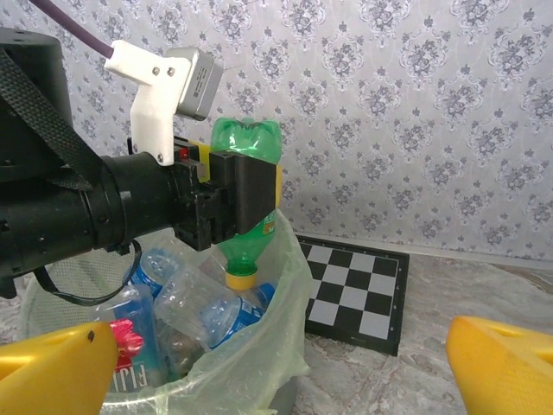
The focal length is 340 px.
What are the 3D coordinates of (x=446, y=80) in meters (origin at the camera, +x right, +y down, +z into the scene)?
(0.250, -0.188, 0.495)

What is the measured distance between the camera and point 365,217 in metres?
0.70

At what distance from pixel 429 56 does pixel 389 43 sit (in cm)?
6.0

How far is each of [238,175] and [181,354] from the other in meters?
0.25

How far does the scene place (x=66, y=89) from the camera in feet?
0.54

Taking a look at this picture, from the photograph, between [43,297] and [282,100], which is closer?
[43,297]

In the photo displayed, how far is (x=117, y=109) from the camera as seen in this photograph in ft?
2.34

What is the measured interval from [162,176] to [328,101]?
414 mm

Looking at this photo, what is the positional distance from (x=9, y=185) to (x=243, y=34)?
0.46 metres

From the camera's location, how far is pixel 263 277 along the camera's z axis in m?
0.47

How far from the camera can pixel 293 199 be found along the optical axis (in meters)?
0.73

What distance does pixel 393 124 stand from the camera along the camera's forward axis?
1.836 ft

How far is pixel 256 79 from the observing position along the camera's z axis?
0.58m

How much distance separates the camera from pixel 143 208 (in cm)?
21.1

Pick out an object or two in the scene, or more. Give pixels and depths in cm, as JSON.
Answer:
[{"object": "bin", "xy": [285, 285], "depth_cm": 28.4}]

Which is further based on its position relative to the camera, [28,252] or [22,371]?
[28,252]

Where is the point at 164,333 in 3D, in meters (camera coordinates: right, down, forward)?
(-0.126, 0.140, 0.374)

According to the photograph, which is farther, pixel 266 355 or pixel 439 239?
pixel 439 239
